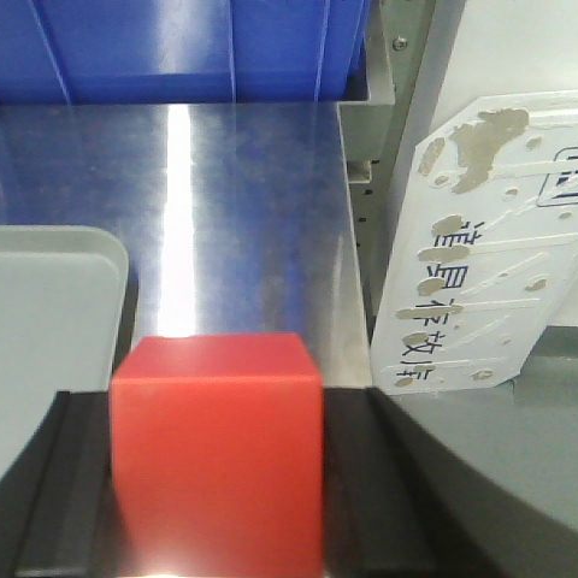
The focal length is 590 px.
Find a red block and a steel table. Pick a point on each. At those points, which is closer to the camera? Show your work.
Red block: at (217, 452), depth ≈ 9.3 cm
Steel table: at (194, 181), depth ≈ 42.0 cm
Comparison: 9.3 < 42.0
Closer: red block
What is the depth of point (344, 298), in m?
0.351
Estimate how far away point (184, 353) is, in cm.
10.9
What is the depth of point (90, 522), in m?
0.080
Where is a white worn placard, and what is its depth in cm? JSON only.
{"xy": [488, 241], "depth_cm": 84.4}
